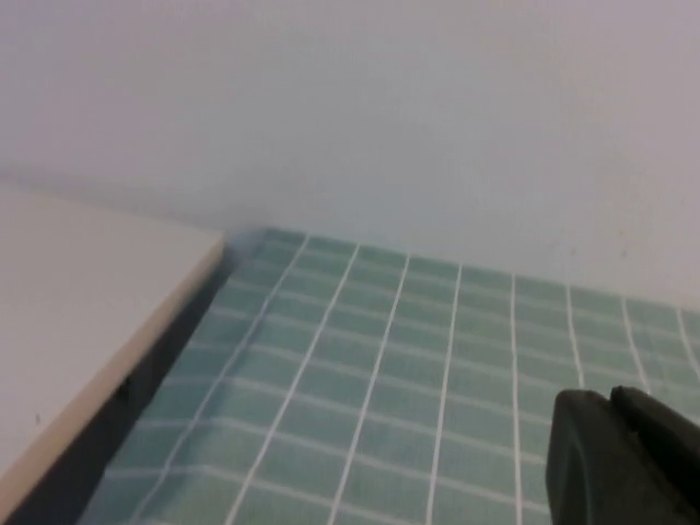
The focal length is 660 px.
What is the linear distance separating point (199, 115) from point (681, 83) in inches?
17.07

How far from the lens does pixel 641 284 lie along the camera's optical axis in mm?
664

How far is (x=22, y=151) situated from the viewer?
70.0cm

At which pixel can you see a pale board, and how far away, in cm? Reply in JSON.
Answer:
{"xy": [76, 316], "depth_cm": 50.2}

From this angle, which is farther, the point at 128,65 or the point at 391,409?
the point at 128,65

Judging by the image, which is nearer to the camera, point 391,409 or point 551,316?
point 391,409

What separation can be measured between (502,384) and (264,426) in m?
0.19

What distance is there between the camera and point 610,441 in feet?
0.31

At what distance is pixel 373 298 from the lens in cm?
59.8

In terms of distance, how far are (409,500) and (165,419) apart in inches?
6.28

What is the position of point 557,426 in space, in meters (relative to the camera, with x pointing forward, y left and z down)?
(0.113, -0.035, 0.027)

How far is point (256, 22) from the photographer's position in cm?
59.6

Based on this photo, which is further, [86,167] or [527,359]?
[86,167]

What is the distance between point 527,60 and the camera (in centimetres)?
57.5

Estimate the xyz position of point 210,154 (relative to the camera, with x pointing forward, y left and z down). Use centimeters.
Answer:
(66.8, 14.2, -11.5)

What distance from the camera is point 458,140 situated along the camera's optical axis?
62.0 centimetres

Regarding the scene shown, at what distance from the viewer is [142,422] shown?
0.42 metres

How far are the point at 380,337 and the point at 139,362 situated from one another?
0.19 metres
